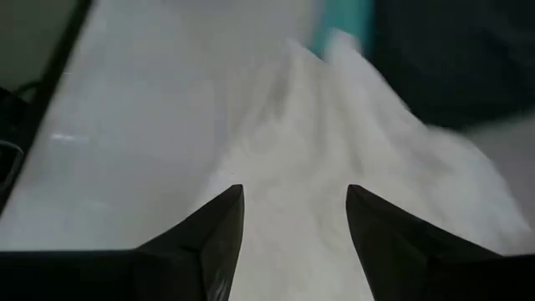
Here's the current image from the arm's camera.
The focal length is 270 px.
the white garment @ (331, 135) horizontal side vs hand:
right
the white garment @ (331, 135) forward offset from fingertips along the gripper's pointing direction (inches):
7.2
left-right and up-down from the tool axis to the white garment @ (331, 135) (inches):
right by 2.2, down by 1.2
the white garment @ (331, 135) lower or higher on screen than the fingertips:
higher
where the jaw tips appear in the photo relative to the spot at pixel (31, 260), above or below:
above
